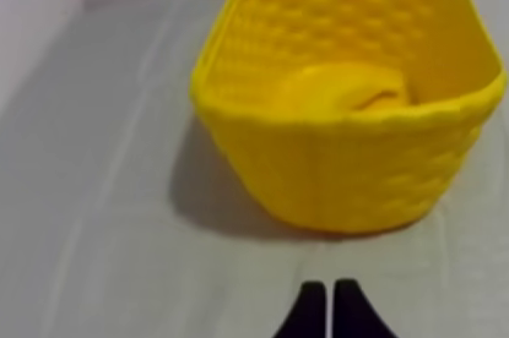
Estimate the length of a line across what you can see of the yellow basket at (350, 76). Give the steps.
Physical size ≈ 18.0 cm
Edge pixels: (195, 104), (497, 104)
Size in pixels = 497 − 195 = 302 px
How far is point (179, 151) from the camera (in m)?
0.421
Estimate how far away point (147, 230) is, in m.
0.360
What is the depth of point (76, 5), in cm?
66.0
